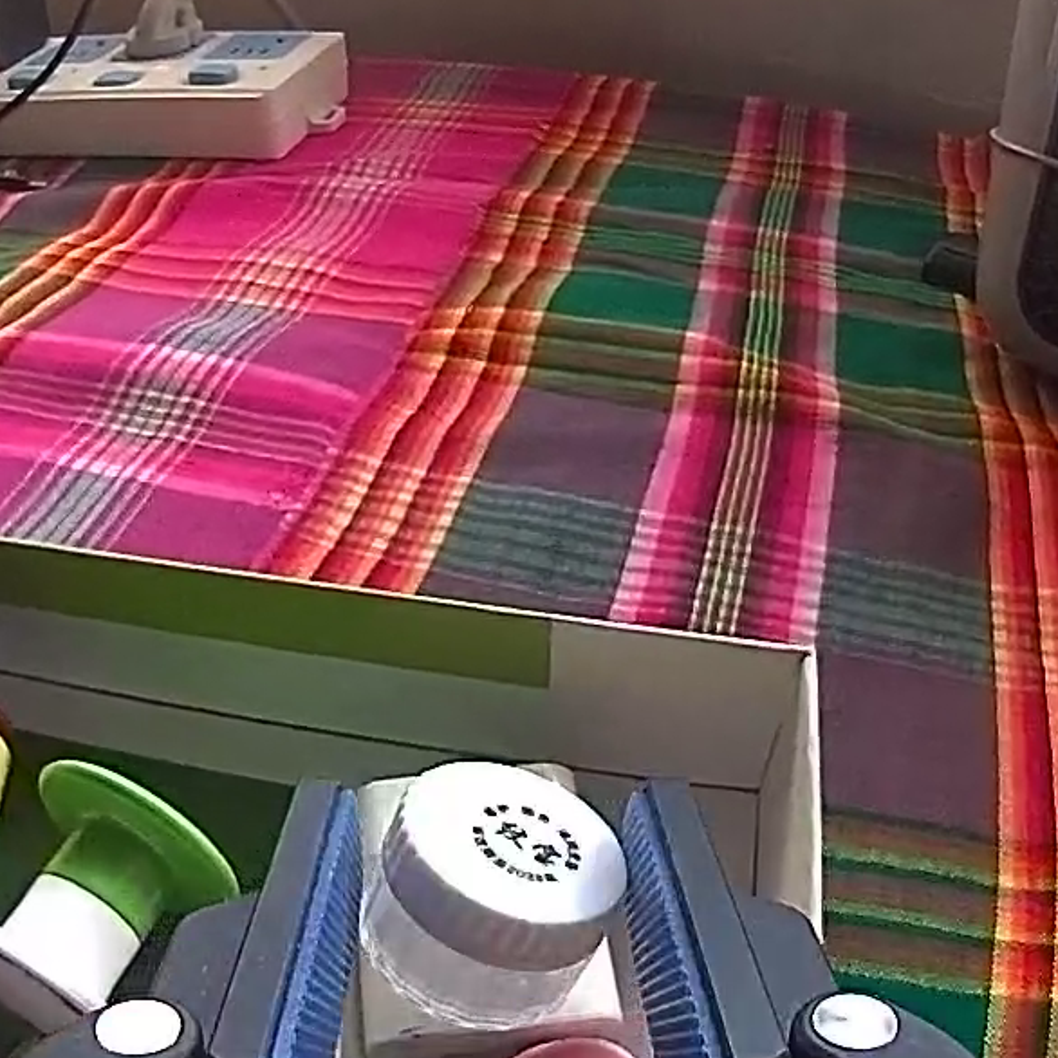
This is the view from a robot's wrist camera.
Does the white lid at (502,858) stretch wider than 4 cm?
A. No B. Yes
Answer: A
